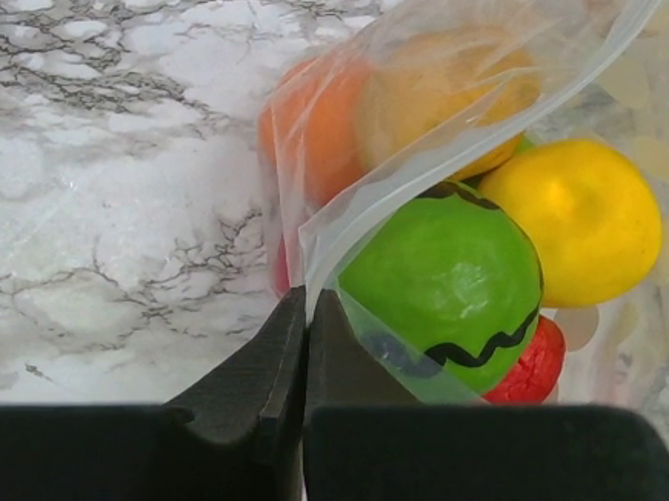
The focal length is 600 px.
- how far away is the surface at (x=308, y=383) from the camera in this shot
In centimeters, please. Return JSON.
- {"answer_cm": 9.1}
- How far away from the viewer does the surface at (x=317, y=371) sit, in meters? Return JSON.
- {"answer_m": 0.093}
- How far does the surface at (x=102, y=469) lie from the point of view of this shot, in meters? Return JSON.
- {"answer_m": 0.032}
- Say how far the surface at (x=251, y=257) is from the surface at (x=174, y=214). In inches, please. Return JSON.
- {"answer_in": 1.8}
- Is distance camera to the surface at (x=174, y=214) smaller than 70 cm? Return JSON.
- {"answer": true}
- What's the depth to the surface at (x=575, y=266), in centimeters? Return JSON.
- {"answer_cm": 22.6}
